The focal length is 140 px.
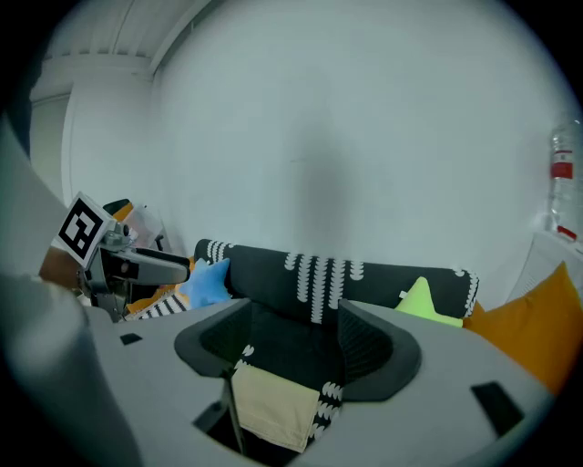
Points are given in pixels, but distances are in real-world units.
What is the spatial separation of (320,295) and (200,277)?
582 mm

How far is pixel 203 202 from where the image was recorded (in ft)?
2.646

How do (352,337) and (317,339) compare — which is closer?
(352,337)

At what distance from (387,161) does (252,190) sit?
1.750 feet

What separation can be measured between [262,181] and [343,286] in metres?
0.523

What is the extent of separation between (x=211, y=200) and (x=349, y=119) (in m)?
0.798

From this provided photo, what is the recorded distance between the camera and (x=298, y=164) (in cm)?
47.3

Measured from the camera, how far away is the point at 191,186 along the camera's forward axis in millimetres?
823

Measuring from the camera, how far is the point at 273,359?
0.391m

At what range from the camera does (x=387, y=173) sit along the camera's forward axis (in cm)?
35.6

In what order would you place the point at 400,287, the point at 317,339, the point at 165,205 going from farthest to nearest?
the point at 165,205 → the point at 317,339 → the point at 400,287

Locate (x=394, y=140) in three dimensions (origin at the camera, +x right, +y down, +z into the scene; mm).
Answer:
(310, -278, 312)

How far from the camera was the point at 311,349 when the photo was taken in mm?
414

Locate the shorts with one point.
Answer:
(273,402)

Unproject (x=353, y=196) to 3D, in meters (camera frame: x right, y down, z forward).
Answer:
(0.204, -0.118, 0.425)

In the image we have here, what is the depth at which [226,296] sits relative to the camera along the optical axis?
59.9cm

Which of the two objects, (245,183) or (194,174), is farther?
(194,174)

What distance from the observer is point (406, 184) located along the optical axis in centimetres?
33.9
